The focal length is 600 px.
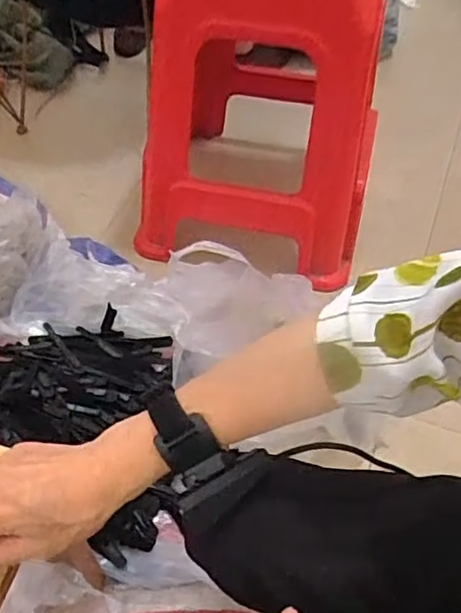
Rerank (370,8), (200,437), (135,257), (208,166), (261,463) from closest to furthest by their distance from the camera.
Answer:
(200,437)
(261,463)
(370,8)
(135,257)
(208,166)

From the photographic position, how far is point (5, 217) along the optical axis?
1122 millimetres

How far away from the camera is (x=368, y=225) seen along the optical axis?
134.9cm

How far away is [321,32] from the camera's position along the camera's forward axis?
2.874 feet

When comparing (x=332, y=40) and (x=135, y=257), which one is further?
(x=135, y=257)

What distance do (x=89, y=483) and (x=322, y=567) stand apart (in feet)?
0.56

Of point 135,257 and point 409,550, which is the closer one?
point 409,550

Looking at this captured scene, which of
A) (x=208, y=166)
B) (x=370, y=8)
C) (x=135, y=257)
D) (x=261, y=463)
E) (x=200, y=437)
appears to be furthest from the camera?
(x=208, y=166)

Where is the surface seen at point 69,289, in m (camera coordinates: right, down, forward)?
(-0.262, -0.026, 0.964)

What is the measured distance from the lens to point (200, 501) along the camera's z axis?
0.39m

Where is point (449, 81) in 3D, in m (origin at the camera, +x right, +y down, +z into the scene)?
(0.557, -0.572, 1.700)

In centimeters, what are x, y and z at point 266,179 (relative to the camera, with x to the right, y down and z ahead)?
(8.0, -29.8, 150.7)

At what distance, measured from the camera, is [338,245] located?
115.9cm

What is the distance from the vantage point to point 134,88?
1670 mm

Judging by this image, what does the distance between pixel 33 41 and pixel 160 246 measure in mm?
640

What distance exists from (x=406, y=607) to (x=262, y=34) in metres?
0.77

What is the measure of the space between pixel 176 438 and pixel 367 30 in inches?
28.49

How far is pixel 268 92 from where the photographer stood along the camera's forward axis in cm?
134.4

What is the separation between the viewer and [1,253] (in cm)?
102.0

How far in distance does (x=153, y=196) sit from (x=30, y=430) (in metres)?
0.47

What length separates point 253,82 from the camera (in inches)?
52.53

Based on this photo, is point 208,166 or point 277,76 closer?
point 277,76

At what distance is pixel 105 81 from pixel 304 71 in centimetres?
62.2
